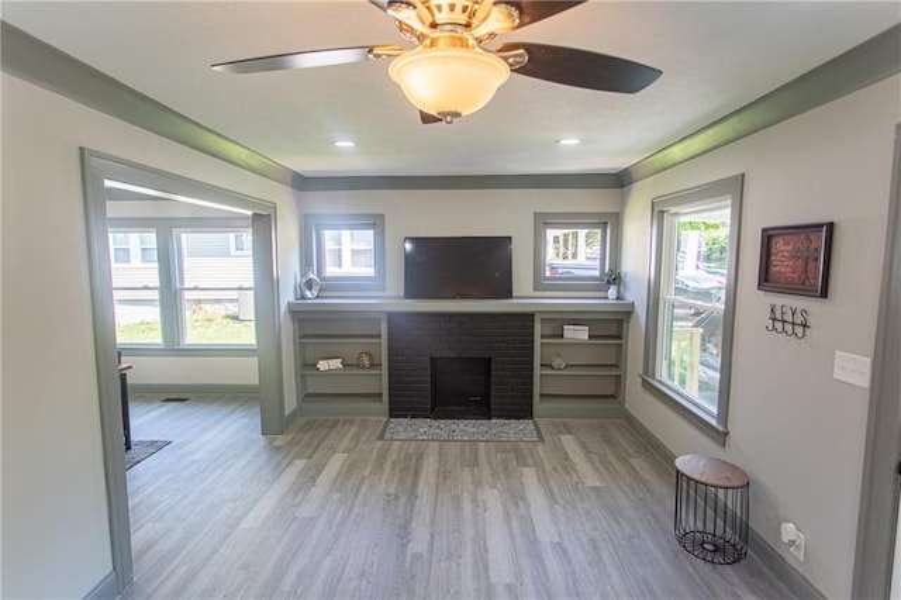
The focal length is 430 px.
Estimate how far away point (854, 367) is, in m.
1.888
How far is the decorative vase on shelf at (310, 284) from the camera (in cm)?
475.2
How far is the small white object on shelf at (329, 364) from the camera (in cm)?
473.0
